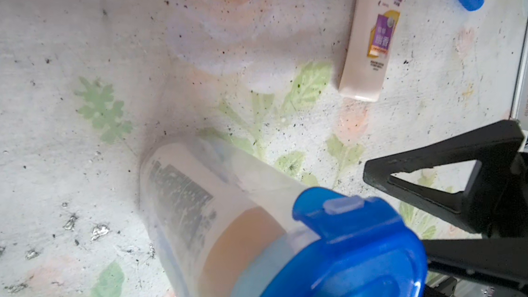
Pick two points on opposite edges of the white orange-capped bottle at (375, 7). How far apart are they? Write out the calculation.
Actual size ≈ 3.5 cm
Edges: (356, 3), (400, 13)
Size in the image = √((400 − 356)² + (13 − 3)²) = 45 px
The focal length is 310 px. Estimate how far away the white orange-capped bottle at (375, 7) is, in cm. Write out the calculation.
Distance from the camera = focal length × actual size / size in the image = 310 × 3.5 / 45 = 24.1 cm
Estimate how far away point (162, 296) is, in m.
0.227
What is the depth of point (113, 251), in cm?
19.7
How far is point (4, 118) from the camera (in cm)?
14.8
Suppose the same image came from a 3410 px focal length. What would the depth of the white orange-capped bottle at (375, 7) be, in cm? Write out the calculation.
Distance from the camera = focal length × actual size / size in the image = 3410 × 3.5 / 45 = 265.2 cm
